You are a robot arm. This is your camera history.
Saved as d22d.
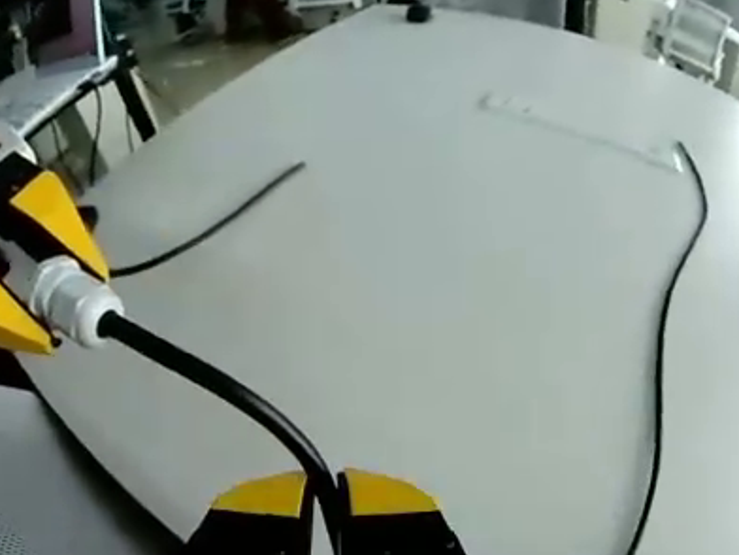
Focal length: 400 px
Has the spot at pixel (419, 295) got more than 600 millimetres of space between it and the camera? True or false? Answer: false
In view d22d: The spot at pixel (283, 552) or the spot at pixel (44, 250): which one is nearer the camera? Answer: Pretty sure it's the spot at pixel (283, 552).
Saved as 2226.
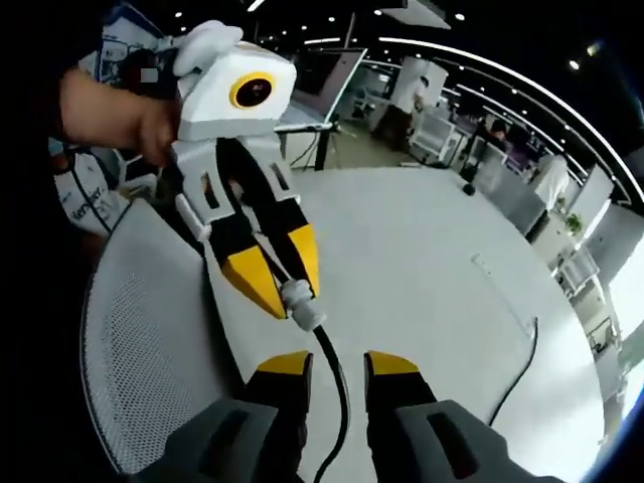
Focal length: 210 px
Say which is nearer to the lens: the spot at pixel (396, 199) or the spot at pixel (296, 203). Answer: The nearer one is the spot at pixel (296, 203).
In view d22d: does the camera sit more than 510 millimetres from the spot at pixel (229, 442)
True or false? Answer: false
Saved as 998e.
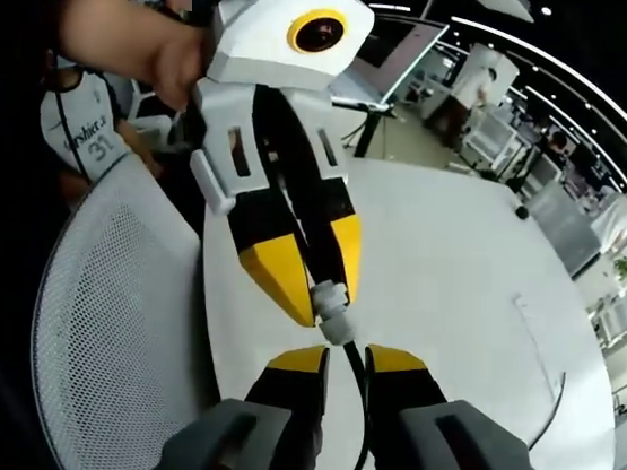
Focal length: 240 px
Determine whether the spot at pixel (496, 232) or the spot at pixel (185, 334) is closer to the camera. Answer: It's the spot at pixel (185, 334).
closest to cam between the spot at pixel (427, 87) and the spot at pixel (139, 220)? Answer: Going with the spot at pixel (139, 220).
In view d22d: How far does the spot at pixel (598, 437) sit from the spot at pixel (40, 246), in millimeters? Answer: The distance is about 315 millimetres.
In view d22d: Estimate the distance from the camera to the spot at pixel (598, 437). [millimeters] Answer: I'd say 219 millimetres.
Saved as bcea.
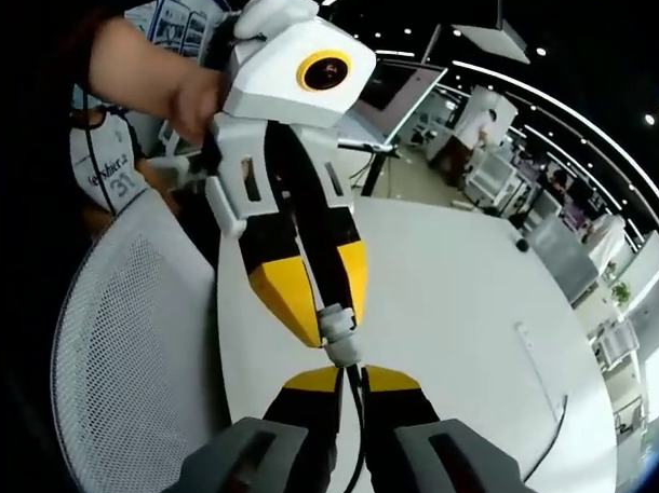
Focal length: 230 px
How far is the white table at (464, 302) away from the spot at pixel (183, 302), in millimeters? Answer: It's about 483 millimetres.
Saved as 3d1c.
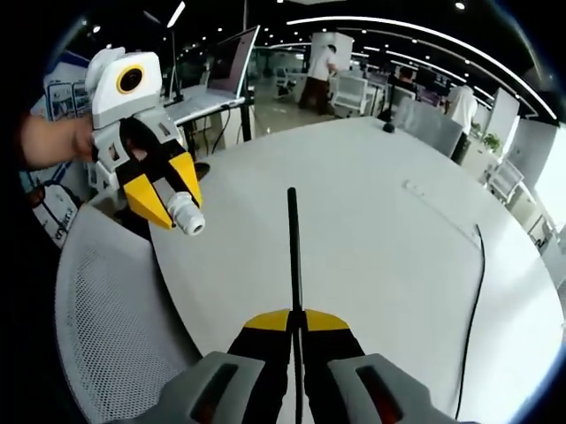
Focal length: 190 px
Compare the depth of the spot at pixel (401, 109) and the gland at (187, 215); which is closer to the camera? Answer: The gland at (187, 215), I think.
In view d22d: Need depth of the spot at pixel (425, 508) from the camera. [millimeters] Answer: Around 81 millimetres.
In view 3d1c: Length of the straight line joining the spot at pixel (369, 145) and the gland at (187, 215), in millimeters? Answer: Roughly 668 millimetres.
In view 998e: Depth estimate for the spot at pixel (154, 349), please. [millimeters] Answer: Close to 184 millimetres.
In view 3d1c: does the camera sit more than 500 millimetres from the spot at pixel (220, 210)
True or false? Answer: false
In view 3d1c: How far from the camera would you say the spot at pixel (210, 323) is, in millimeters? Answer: It's roughly 207 millimetres from the lens.
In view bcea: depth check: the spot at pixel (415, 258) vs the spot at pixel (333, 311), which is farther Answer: That's the spot at pixel (415, 258).
